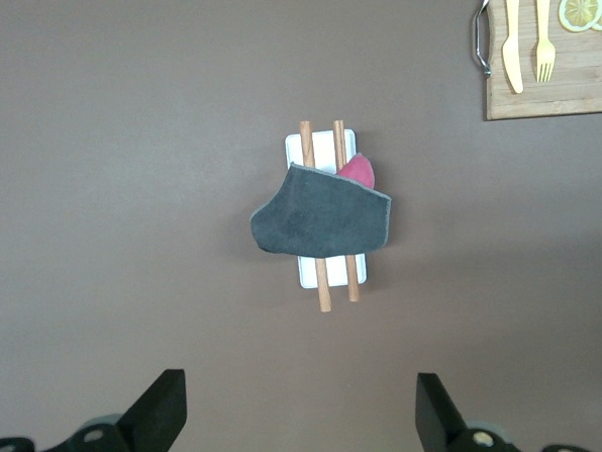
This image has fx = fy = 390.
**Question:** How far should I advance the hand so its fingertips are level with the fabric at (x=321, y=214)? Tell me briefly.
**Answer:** The axial distance from the jaws to the fabric at (x=321, y=214) is 12.9 inches.

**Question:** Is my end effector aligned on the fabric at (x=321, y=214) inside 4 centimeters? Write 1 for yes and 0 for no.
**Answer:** 0

